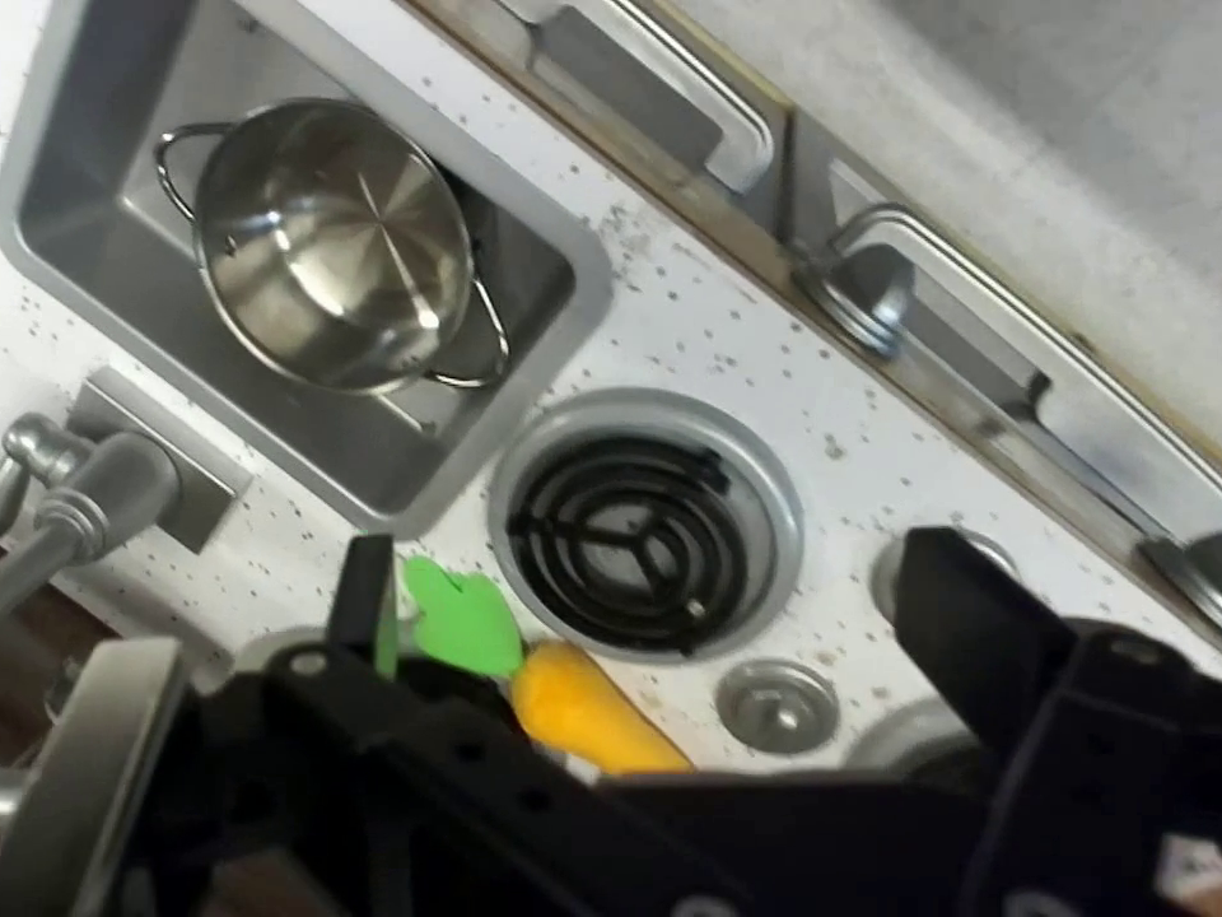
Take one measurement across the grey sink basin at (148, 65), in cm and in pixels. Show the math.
Actual size ≈ 25.5 cm
Edge pixels: (40, 47), (525, 412)
Apparent size = sqrt((525 - 40)^2 + (412 - 47)^2) = 607 px
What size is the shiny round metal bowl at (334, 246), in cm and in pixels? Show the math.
Actual size ≈ 12.7 cm
Edge pixels: (279, 104), (379, 391)
Apparent size = sqrt((379 - 279)^2 + (391 - 104)^2) = 304 px
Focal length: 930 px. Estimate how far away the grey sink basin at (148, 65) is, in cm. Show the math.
Depth = focal length * actual size / apparent size = 930 * 25.5 / 607 = 39.1 cm
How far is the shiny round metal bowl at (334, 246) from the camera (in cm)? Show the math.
Depth = focal length * actual size / apparent size = 930 * 12.7 / 304 = 38.9 cm
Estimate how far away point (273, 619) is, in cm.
50.6
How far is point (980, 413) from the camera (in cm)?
40.8
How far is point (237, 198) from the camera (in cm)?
41.2
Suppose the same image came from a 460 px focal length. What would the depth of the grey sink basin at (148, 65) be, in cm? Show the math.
Depth = focal length * actual size / apparent size = 460 * 25.5 / 607 = 19.3 cm
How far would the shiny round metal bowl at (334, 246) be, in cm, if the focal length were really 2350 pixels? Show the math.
Depth = focal length * actual size / apparent size = 2350 * 12.7 / 304 = 98.2 cm
